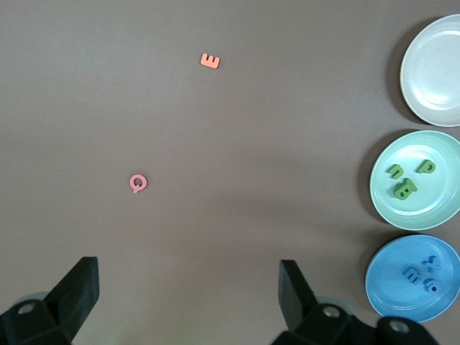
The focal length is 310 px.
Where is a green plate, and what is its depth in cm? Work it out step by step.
Pixel: (420, 209)
Opposite edges: (414, 132), (414, 229)
Apparent size = 229 - 132 = 97 px
True size ≈ 19.3 cm
Distance = focal length * true size / apparent size = 310 * 19.3 / 97 = 61.7 cm
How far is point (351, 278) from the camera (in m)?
0.646
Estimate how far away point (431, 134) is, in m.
0.578
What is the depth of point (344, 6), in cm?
55.8
